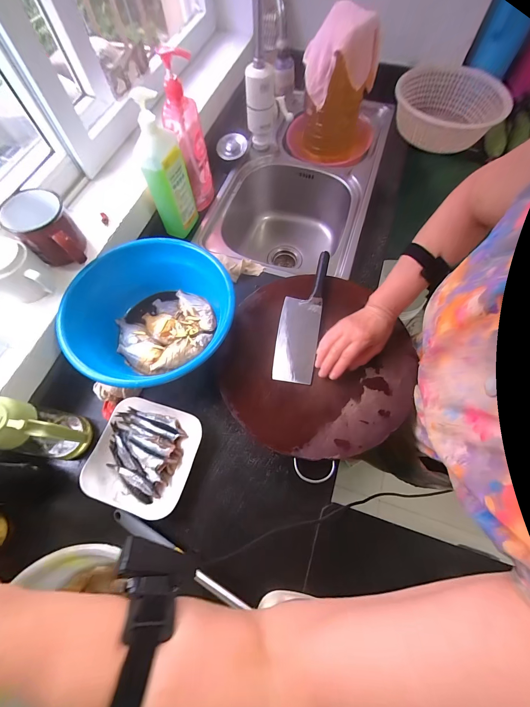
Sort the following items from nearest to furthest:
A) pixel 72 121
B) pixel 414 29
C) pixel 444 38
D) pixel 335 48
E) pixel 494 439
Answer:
1. pixel 494 439
2. pixel 72 121
3. pixel 335 48
4. pixel 414 29
5. pixel 444 38

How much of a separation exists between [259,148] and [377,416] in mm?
774

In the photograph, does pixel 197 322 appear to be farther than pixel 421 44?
No

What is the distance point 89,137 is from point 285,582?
0.879 metres

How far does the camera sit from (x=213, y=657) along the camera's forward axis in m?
0.205

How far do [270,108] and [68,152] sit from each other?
0.486m

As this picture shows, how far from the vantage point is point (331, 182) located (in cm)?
81.1

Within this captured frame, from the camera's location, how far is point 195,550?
44.3 centimetres

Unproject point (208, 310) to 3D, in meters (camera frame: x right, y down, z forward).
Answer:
(-0.118, -0.089, 0.597)

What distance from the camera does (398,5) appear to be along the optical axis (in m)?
0.600

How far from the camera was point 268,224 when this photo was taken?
3.074 ft

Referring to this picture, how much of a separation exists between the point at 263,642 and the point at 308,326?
0.445 m

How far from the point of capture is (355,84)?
0.686 metres

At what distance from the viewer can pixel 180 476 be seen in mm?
473

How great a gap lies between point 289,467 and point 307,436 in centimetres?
6.1

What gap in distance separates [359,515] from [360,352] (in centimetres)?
26.6

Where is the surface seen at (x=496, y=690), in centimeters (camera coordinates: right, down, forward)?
(11.5, 16.8, 14.3)

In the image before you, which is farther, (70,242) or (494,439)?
(70,242)

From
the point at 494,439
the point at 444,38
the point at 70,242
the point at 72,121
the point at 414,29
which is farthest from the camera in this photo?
the point at 444,38

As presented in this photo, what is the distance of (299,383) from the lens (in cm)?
51.6

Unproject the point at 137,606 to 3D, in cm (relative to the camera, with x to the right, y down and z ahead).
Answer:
(-9.6, 19.1, 21.7)

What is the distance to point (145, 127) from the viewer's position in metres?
0.512

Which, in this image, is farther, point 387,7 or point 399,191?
point 399,191
